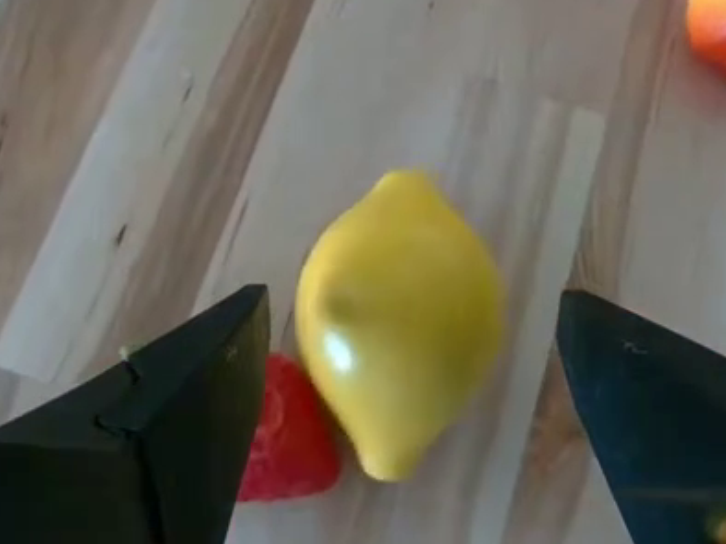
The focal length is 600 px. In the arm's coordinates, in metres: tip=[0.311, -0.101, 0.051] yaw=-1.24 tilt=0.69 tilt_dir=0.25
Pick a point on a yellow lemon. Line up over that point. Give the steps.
Yellow lemon: pixel (397, 319)
Where the gripper would land: (412, 322)
Error right in the picture: about -0.002 m
Error up in the picture: about 0.001 m
Picture right, in the arm's axes = (cos(yaw), sin(yaw)) = (cos(-1.24), sin(-1.24)) = (0.325, -0.946)
Picture up, in the arm's axes = (-sin(yaw), cos(yaw)) = (0.946, 0.325)
Move = error right * picture right + error up * picture up = -0.002 * (0.325, -0.946) + 0.001 * (0.946, 0.325) = (0.000, 0.002) m
Goal = tip + move = (0.311, -0.101) + (0.000, 0.002) = (0.311, -0.099) m
Distance to move = sqrt(0.000^2 + 0.002^2) = 0.002 m
Lined up before the move (within 0.02 m)? 0.002 < 0.02, so yes
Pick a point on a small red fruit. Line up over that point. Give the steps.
Small red fruit: pixel (281, 447)
Where the gripper would land: (412, 322)
Error right in the picture: about -0.024 m
Error up in the picture: about -0.021 m
Picture right, in the arm's axes = (cos(yaw), sin(yaw)) = (cos(-1.24), sin(-1.24)) = (0.325, -0.946)
Picture up, in the arm's axes = (-sin(yaw), cos(yaw)) = (0.946, 0.325)
Move = error right * picture right + error up * picture up = -0.024 * (0.325, -0.946) + (-0.021) * (0.946, 0.325) = (-0.028, 0.016) m
Goal = tip + move = (0.311, -0.101) + (-0.028, 0.016) = (0.283, -0.085) m
Distance to move = sqrt((-0.028)^2 + 0.016^2) = 0.032 m
Lined up before the move (within 0.02 m)? 0.032 >= 0.02, so no
